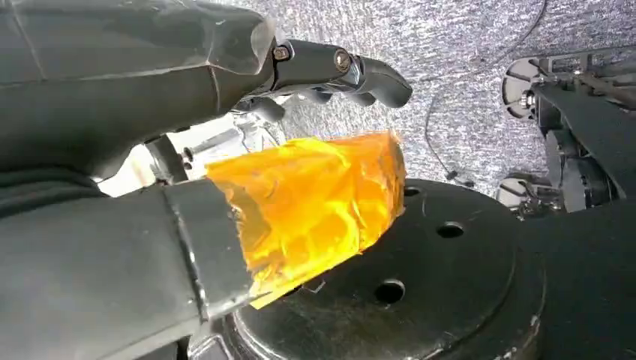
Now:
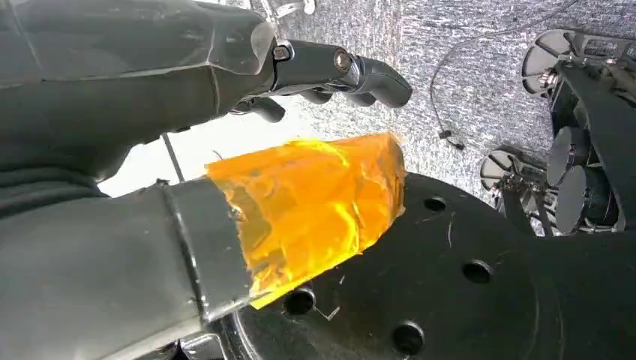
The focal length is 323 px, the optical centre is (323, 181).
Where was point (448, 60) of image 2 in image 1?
[435, 107]
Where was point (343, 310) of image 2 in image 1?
[329, 283]
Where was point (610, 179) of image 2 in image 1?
[602, 166]
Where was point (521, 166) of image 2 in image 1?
[535, 188]
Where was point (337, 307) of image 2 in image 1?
[322, 282]
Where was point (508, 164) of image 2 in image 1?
[521, 190]
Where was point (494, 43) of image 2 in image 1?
[471, 83]
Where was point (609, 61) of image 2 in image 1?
[576, 72]
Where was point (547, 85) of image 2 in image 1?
[528, 106]
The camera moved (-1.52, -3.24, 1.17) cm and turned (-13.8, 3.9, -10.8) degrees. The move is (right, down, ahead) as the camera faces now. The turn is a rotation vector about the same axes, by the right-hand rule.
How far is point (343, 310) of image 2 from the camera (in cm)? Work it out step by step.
In image 1: (329, 283)
Lens distortion: small
With the camera's turn undone = (329, 283) rotated by (13.8, -3.9, 10.8) degrees = (296, 200)
Shift in y = 200 - 310 = -110 px
Pixels from centre = 200 - 181 = 19 px
Depth = (focal length * move down - pixels from centre * move ahead) / shift = (323 * (-3.24) - 19 * 1.17) / (-110) = (-1046.52 - 22.23) / (-110) = -1068.75 / (-110) = 9.7 cm
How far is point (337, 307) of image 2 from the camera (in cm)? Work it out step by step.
In image 1: (322, 282)
Lens distortion: small
With the camera's turn undone = (322, 282) rotated by (13.8, -3.9, 10.8) degrees = (289, 198)
Shift in y = 198 - 307 = -109 px
Pixels from centre = 198 - 181 = 17 px
Depth = (focal length * move down - pixels from centre * move ahead) / shift = (323 * (-3.24) - 17 * 1.17) / (-109) = (-1046.52 - 19.89) / (-109) = -1066.41 / (-109) = 9.8 cm
